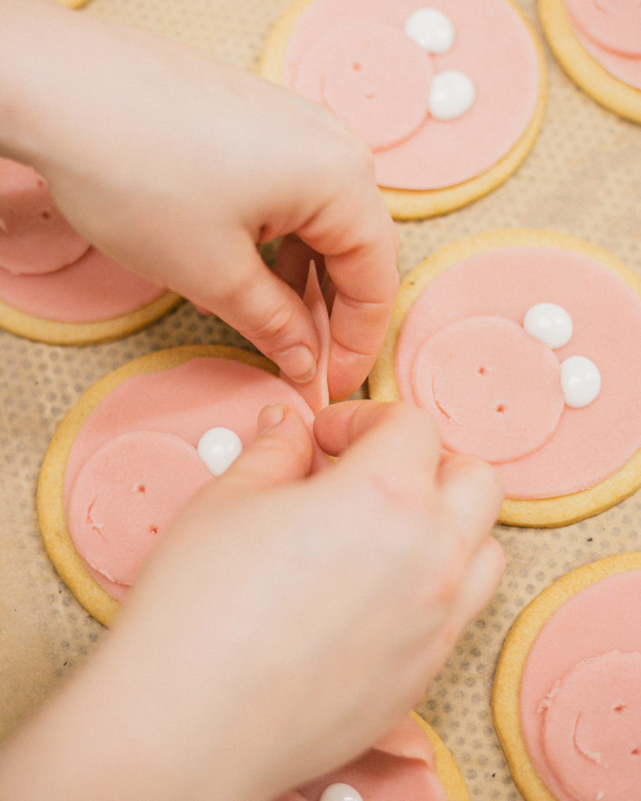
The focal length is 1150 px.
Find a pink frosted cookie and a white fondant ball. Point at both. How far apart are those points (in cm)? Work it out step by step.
Pink frosted cookie: at (145, 458), depth ~ 28.5 cm
White fondant ball: at (579, 380), depth ~ 28.9 cm
Offset in the image plane ~ 11.0 cm
Depth offset = 28.9 - 28.5 = 0.4 cm
Distance = sqrt(offset in the image plane**2 + depth offset**2) = sqrt(11.0**2 + 0.4**2) = 11.0 cm
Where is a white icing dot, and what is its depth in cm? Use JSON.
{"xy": [549, 325], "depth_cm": 29.2}
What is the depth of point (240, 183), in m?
0.234
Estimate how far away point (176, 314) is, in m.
0.306
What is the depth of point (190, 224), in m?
0.236
